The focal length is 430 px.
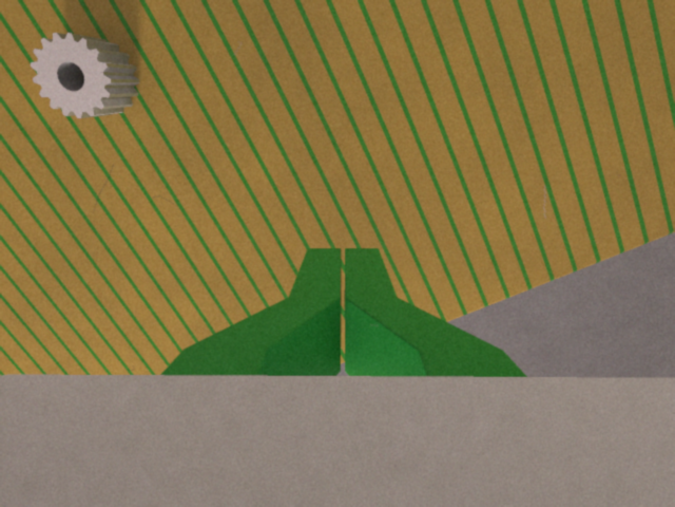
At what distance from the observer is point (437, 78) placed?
17.3 centimetres

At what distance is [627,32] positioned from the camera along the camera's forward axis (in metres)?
0.165

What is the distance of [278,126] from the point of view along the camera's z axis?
0.596 ft

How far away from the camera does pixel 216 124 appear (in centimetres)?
18.2

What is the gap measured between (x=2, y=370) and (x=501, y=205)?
268 mm

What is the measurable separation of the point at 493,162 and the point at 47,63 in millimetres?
174

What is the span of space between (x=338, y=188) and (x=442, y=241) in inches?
2.10

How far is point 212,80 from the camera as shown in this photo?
17.6cm

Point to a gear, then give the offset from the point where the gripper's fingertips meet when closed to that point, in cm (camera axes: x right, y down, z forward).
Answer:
(98,70), offset (-8.7, -7.3, 2.6)

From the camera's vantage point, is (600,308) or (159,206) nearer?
(159,206)

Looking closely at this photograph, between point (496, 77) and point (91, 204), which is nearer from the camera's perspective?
point (496, 77)

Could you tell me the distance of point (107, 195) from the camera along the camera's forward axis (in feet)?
0.640

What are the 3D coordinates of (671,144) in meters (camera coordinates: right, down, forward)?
(0.138, -0.045, 0.179)

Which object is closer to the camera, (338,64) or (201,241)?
(338,64)

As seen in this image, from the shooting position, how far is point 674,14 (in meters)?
0.162

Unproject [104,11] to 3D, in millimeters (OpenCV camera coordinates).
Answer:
(-90, -94, 168)

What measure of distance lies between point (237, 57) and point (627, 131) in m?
0.161

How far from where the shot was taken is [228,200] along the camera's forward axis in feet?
0.636
